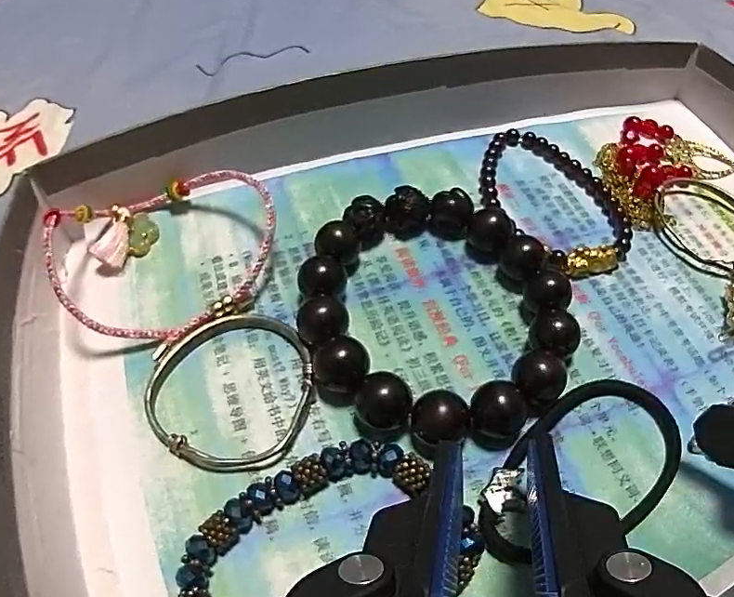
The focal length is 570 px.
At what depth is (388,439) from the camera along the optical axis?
0.458 feet

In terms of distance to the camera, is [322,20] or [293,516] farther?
[322,20]

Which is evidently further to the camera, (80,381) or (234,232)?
(234,232)

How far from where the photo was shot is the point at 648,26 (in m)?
0.309

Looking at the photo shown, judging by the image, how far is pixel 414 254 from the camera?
0.180m

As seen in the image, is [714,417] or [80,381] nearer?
[714,417]

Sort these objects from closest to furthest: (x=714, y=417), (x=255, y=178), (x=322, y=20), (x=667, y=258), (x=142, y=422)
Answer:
1. (x=714, y=417)
2. (x=142, y=422)
3. (x=667, y=258)
4. (x=255, y=178)
5. (x=322, y=20)

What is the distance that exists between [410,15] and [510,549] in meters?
0.284

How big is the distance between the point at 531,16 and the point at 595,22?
41 millimetres

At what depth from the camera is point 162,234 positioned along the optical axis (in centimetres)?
18.8

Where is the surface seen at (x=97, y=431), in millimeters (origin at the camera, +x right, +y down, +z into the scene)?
(-76, 35, 143)

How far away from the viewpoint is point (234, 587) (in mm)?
116

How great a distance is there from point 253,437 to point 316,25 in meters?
0.235

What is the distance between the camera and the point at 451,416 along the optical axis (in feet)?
0.435

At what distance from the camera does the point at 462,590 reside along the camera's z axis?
0.114 meters

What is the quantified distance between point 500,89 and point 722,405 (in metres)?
0.151

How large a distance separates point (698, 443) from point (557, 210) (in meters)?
0.100

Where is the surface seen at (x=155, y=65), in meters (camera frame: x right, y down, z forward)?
(-0.115, -0.119, 0.268)

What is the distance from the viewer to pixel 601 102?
230 mm

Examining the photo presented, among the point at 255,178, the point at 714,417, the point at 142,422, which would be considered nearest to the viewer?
the point at 714,417

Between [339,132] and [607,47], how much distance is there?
0.120 metres

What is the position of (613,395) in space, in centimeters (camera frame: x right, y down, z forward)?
(6.7, 2.7, 14.5)

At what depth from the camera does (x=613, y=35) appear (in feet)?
0.947
